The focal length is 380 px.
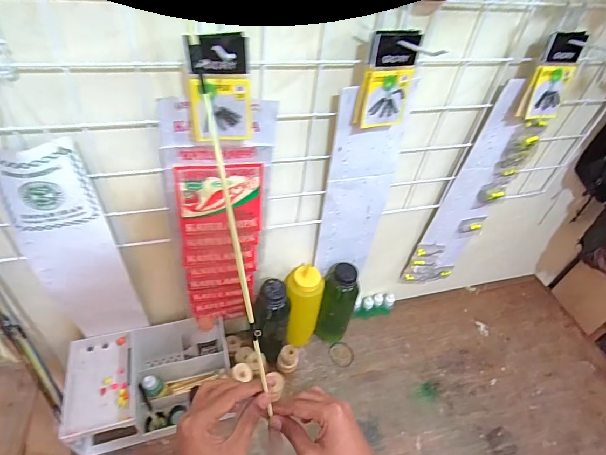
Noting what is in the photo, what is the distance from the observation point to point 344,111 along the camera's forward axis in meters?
0.424

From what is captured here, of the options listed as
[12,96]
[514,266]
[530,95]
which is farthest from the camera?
[514,266]

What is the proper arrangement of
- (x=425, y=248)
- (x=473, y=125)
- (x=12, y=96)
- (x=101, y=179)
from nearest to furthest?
(x=12, y=96), (x=101, y=179), (x=473, y=125), (x=425, y=248)

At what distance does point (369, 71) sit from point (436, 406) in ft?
1.911

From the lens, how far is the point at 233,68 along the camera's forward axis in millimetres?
326

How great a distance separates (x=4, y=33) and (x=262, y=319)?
47.8 cm

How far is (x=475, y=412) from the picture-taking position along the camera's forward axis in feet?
2.212

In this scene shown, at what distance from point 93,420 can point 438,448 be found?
0.533 metres

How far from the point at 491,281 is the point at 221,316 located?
0.625 meters

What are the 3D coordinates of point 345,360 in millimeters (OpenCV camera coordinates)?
(81, 251, 721)

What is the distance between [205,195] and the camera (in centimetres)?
45.0

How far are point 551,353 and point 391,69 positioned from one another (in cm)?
69.8

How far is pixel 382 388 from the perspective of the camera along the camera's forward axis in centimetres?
68.7

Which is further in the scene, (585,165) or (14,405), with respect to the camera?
(585,165)

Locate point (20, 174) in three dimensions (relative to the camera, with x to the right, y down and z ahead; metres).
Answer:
(-0.257, -0.048, 0.347)

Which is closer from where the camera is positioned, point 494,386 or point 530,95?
point 530,95

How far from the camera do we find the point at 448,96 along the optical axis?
0.475 metres

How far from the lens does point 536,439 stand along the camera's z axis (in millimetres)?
656

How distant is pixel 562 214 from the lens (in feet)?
2.489

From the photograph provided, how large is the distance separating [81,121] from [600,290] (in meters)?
1.003

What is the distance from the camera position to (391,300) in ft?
2.530

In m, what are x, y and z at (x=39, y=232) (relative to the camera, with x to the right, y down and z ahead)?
(-0.278, 0.005, 0.403)

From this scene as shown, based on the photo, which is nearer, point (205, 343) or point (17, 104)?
point (17, 104)
